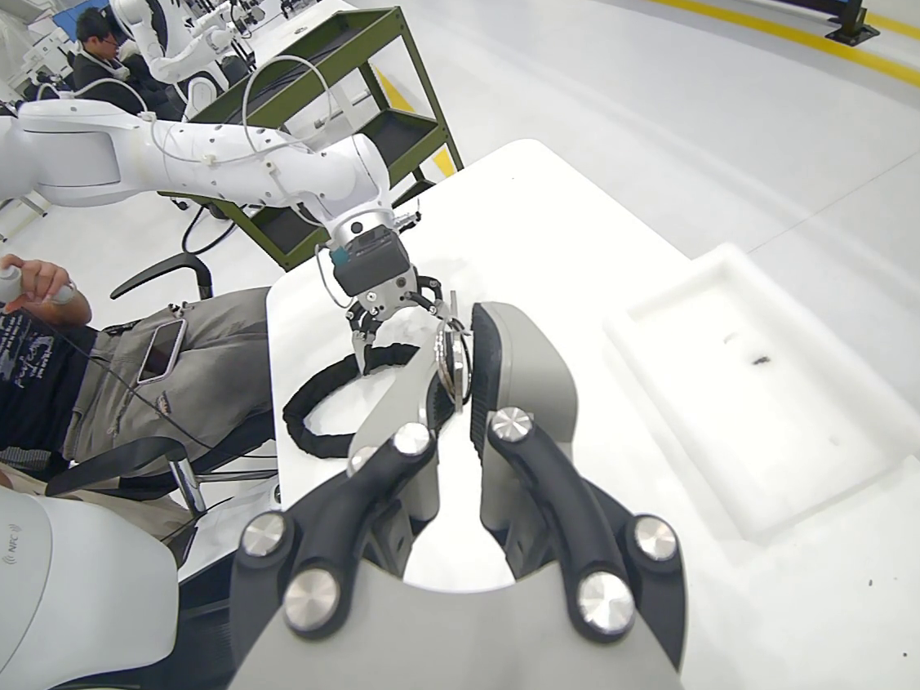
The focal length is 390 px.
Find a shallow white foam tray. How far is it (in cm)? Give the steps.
Position in the image: (776, 411)
Edges: (689, 265), (844, 492)
Size in pixels = sqrt((844 - 689)^2 + (492 - 265)^2) = 275 px
Physical size ≈ 25.0 cm
Distance from the camera = focal length * physical size / size in pixels = 390 * 25.0 / 275 = 35.5 cm
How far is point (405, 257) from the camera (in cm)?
36.3
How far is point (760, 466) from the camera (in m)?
0.329
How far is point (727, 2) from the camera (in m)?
1.912
